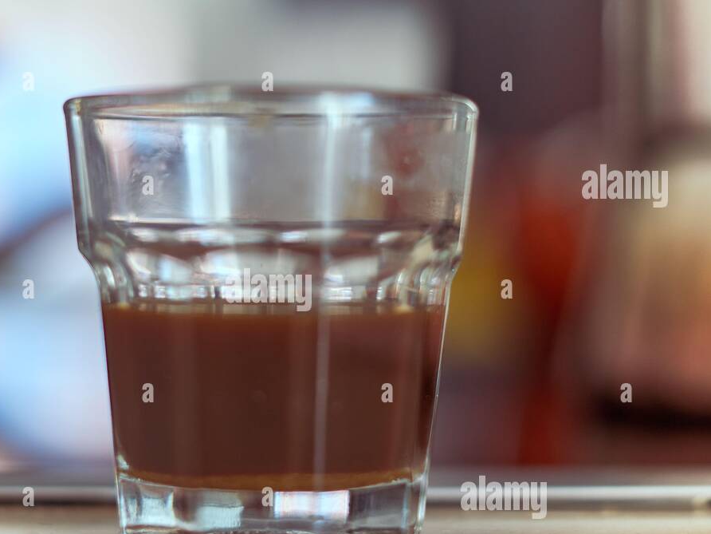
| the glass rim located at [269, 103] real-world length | 7.5 centimetres |
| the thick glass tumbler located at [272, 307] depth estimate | 34.6 centimetres |
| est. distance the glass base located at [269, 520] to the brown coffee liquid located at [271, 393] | 2.3 centimetres |
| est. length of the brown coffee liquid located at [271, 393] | 6.0 centimetres |
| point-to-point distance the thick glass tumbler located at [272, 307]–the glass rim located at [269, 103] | 3.7 centimetres |
